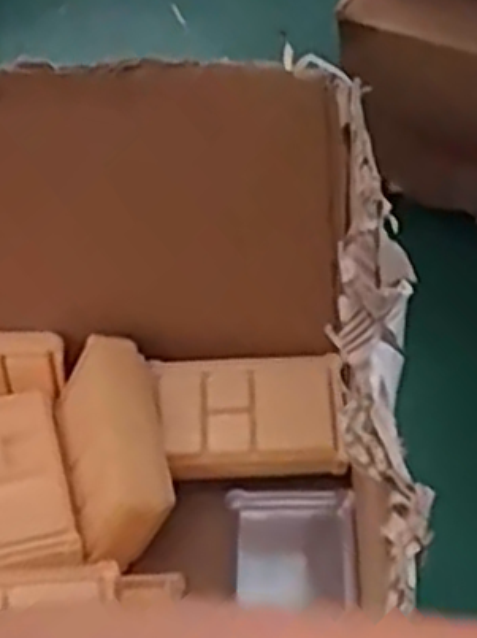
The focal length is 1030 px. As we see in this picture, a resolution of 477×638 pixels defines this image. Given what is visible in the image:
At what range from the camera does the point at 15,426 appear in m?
0.72

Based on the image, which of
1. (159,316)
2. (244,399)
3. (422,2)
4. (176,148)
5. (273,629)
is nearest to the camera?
(273,629)

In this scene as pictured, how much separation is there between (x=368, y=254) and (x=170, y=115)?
193 mm

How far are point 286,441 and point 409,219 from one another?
70.4 centimetres

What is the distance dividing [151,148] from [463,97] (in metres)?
0.68

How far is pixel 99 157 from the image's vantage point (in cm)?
66.9

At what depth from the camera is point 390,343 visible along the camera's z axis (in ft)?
1.51

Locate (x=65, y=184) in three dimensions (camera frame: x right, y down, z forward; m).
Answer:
(-0.117, -0.091, 0.695)

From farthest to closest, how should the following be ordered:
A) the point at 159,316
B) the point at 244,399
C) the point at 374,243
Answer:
the point at 159,316
the point at 244,399
the point at 374,243

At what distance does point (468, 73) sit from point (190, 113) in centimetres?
68.2

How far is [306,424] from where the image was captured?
0.71 meters

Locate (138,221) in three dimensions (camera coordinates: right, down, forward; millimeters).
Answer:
(-71, -69, 727)

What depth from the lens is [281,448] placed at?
0.71 m

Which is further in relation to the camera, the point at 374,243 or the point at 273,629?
the point at 374,243

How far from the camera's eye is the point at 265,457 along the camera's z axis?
71.3 cm

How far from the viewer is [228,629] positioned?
28.7 cm

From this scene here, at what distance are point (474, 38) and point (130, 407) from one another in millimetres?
805

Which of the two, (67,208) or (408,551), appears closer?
(408,551)

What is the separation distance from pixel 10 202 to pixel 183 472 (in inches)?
8.57

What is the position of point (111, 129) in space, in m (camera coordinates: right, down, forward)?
(-0.080, -0.120, 0.646)

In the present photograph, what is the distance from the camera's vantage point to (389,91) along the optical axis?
1.24m

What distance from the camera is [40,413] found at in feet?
2.39

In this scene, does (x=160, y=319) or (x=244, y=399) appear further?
(x=160, y=319)
